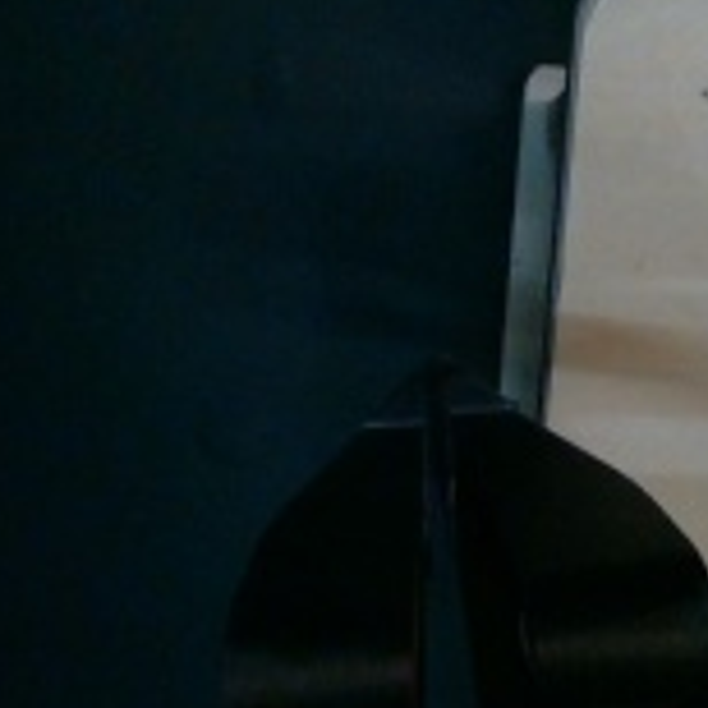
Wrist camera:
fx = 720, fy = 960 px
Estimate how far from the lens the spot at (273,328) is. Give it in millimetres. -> around 255 mm
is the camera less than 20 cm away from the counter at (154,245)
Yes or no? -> no
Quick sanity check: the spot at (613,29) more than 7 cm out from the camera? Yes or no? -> yes
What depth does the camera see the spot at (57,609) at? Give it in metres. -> around 0.281 m
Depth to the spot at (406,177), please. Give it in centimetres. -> around 24.1 cm
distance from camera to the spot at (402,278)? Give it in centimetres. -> around 24.6 cm
